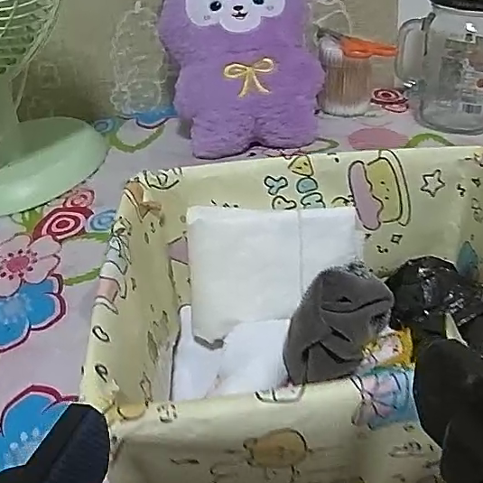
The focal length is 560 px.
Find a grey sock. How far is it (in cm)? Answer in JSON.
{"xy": [339, 320], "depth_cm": 22.9}
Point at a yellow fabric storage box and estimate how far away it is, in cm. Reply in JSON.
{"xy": [262, 456], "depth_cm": 17.3}
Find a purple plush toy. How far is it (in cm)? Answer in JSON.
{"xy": [244, 54], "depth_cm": 46.6}
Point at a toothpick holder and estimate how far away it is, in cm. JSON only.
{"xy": [343, 77], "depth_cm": 54.3}
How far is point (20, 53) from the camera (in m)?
0.366
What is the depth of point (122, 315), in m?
0.210
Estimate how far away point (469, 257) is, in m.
0.309
